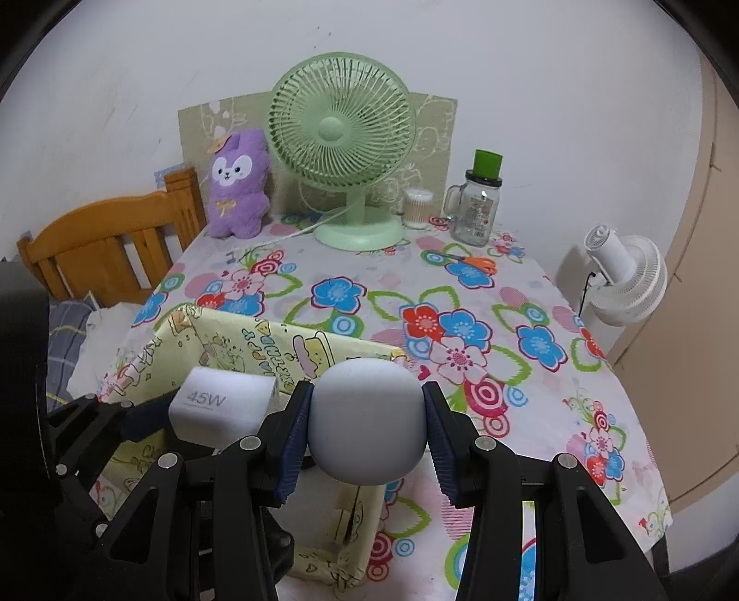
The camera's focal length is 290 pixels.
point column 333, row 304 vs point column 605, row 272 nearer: Point column 333, row 304
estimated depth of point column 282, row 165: 38 cm
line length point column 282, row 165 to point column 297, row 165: 3 cm
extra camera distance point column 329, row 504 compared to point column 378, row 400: 8 cm
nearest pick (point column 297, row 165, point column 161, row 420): Point column 161, row 420
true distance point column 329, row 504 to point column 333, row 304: 25 cm
